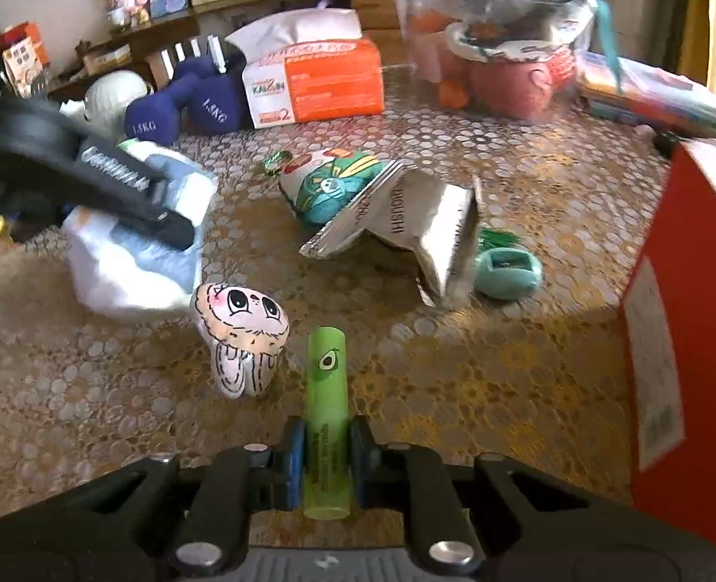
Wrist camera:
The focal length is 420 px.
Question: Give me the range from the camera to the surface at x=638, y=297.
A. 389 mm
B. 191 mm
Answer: B

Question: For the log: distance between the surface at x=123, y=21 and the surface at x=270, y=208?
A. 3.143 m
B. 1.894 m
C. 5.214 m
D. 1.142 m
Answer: B

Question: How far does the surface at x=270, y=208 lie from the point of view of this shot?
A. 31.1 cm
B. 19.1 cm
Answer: A

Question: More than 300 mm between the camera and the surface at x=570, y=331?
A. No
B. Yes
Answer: A

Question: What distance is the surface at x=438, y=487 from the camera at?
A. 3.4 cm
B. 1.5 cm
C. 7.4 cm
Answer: C

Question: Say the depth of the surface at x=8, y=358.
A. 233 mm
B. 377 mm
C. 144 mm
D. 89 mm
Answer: A

